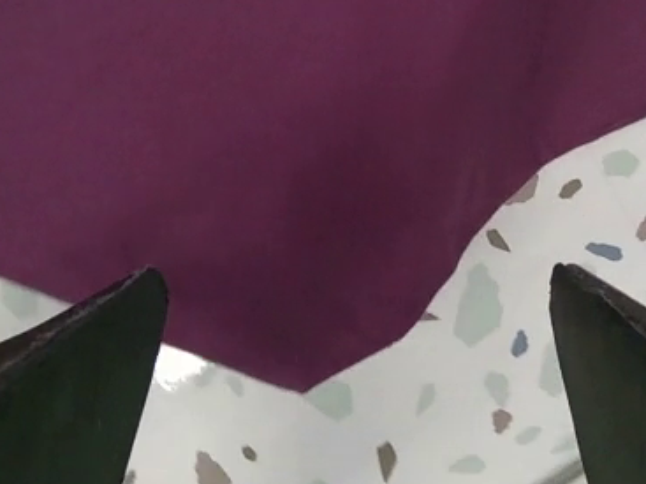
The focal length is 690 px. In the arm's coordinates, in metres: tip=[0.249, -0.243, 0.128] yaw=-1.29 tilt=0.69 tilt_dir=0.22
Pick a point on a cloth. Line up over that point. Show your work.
Cloth: at (238, 16)
Where the gripper would land: (355, 184)
Error right in the image: about -0.042 m
Error up in the image: about 0.061 m
Image right, in the arm's axes = (cos(yaw), sin(yaw)) = (cos(-1.29), sin(-1.29)) = (0.277, -0.961)
Image up, in the arm's axes = (-sin(yaw), cos(yaw)) = (0.961, 0.277)
Move = error right * image right + error up * image up = -0.042 * (0.277, -0.961) + 0.061 * (0.961, 0.277) = (0.047, 0.057) m
New position = tip + move = (0.249, -0.243) + (0.047, 0.057) = (0.296, -0.186) m
Distance to move = sqrt(0.047^2 + 0.057^2) = 0.074 m
Already lined up (within 0.02 m)? 0.074 >= 0.02, so no
